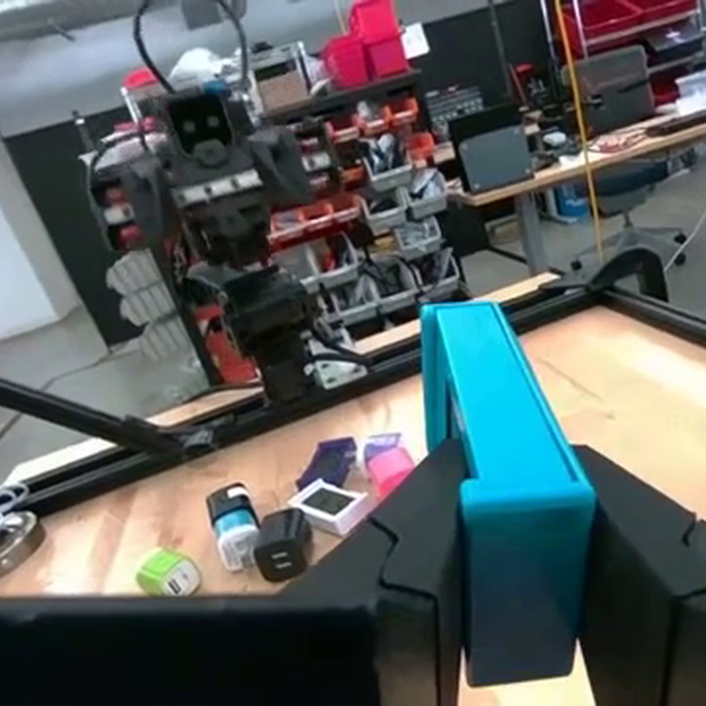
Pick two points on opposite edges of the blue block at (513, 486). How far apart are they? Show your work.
Real size ≈ 1.6 cm
Edge pixels: (460, 496), (583, 474)
Size in pixels = √((583 − 460)² + (496 − 474)²) = 125 px
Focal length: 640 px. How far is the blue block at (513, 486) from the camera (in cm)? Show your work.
Distance = focal length × real size / size in pixels = 640 × 1.6 / 125 = 8.2 cm
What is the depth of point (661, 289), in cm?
76.7
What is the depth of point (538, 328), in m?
0.728
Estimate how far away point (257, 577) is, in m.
0.444
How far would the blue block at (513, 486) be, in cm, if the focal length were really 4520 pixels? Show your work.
Distance = focal length × real size / size in pixels = 4520 × 1.6 / 125 = 57.9 cm
